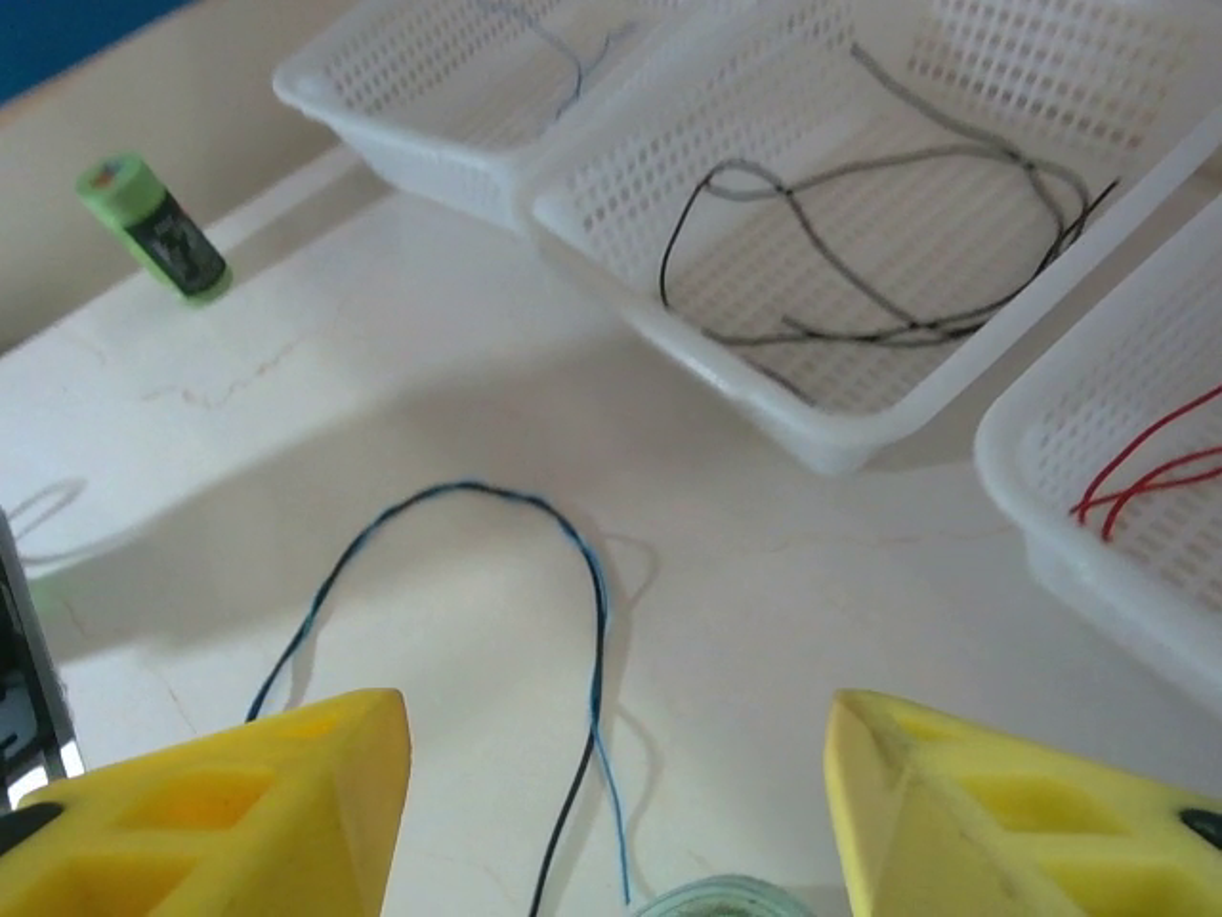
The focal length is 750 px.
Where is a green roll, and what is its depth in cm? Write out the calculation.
Position in the image: (121, 190)
Edge pixels: (132, 251), (181, 208)
Apparent span = sqrt((181 - 132)**2 + (251 - 208)**2) = 65 px
True span ~ 4.6 cm
Depth = focal length * true span / apparent span = 750 * 4.6 / 65 = 53.1 cm
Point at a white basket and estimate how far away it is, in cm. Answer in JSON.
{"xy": [1096, 85], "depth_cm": 44.0}
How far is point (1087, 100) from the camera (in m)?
0.448
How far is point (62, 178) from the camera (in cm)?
60.1
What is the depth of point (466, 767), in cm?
35.6
